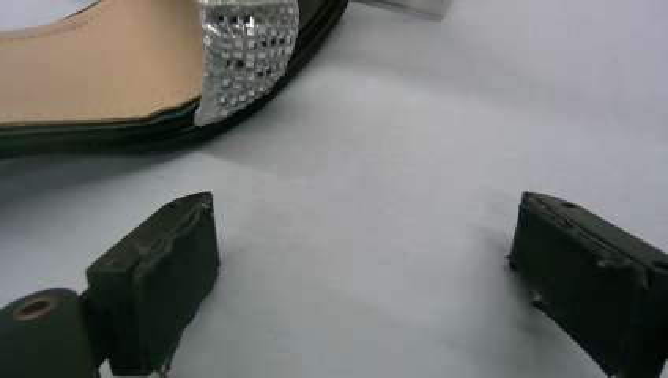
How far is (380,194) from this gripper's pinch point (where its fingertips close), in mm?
8

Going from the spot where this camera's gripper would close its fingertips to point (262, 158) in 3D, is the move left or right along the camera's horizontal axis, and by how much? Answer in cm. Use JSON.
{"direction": "left", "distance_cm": 3.4}

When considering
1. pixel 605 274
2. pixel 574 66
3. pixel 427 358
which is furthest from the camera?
pixel 574 66

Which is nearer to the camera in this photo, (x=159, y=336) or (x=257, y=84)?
(x=159, y=336)

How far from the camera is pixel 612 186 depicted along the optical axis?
0.116m

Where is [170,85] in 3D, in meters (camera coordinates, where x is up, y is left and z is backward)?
(0.034, 0.054, -0.113)

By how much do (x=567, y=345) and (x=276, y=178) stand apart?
93 mm

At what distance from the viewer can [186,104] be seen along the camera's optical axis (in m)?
0.110

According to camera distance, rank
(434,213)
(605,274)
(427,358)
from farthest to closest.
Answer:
1. (434,213)
2. (427,358)
3. (605,274)

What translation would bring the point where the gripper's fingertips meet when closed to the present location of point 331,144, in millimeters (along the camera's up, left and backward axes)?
(23, 9, -12)

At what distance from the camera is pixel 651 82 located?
14.1 cm

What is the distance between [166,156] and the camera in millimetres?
120

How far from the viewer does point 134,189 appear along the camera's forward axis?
0.114 metres

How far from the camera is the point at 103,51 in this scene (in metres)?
0.118

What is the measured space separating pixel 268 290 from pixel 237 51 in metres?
0.068

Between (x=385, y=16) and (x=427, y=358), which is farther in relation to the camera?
(x=385, y=16)

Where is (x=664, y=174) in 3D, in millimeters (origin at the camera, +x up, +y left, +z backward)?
(5, -116, -119)

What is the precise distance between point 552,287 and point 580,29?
14.3 centimetres

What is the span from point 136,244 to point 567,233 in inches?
3.29

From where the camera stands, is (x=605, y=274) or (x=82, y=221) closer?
(x=605, y=274)

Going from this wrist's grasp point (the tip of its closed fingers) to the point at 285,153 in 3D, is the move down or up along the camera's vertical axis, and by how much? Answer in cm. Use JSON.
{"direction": "up", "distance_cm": 1.9}

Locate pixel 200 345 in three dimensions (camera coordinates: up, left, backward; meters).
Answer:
(-0.042, 0.035, -0.091)

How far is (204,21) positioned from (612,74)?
0.160m

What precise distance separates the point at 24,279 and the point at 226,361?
65mm

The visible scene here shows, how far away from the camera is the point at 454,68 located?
0.144 m

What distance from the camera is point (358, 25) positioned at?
157 millimetres

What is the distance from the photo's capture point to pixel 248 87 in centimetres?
10.6
